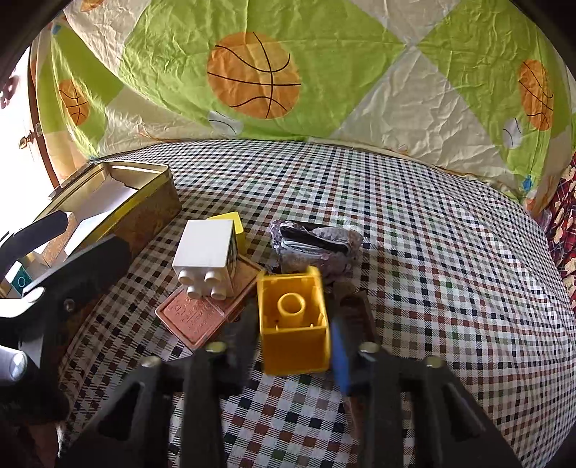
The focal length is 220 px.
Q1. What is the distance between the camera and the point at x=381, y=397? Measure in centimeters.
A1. About 5.0 cm.

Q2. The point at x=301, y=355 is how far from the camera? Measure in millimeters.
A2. Its depth is about 97 mm.

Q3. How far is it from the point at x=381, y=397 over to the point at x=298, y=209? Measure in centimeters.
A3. Somewhere around 19.4 cm.

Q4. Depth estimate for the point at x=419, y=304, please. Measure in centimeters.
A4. 14.6 cm, roughly.

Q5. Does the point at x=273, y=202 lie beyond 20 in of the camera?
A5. No

